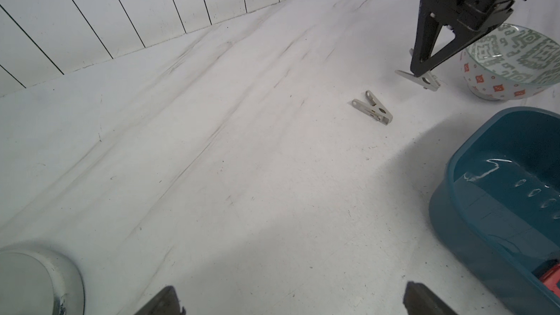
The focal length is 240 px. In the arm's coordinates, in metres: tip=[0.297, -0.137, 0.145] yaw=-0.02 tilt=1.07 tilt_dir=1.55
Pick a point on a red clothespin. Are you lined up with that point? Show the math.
Red clothespin: pixel (555, 274)
Where the gripper would land if lowered straight down: (288, 314)
Error right in the image ≈ 0.238 m
Error up in the image ≈ 0.026 m
Image right, in the arm's axes = (cos(yaw), sin(yaw)) = (cos(-0.02), sin(-0.02)) = (1.000, -0.020)
Image up, in the arm's axes = (-sin(yaw), cos(yaw)) = (0.020, 1.000)
Move = error right × image right + error up × image up = 0.238 × (1.000, -0.020) + 0.026 × (0.020, 1.000) = (0.239, 0.021) m
New position = tip + move = (0.297, -0.137) + (0.239, 0.021) = (0.536, -0.116) m
Length of the move = √(0.239² + 0.021²) = 0.240 m
Lined up (within 0.02 m)? 0.240 ≥ 0.02, so no
